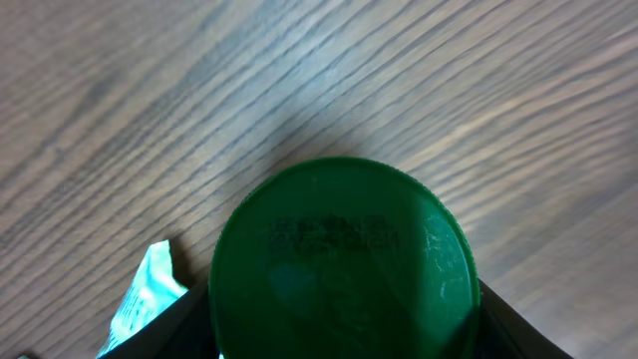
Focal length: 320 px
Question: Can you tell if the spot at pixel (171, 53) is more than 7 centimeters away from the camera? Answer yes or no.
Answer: yes

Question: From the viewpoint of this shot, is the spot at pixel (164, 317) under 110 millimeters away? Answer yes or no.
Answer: yes

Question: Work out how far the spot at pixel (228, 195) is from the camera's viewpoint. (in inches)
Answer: 7.0 inches

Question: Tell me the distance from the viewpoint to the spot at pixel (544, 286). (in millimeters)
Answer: 192 millimeters

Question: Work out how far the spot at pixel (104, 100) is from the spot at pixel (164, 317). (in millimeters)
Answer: 149 millimeters

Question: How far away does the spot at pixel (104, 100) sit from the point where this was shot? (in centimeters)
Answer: 16.8 centimeters

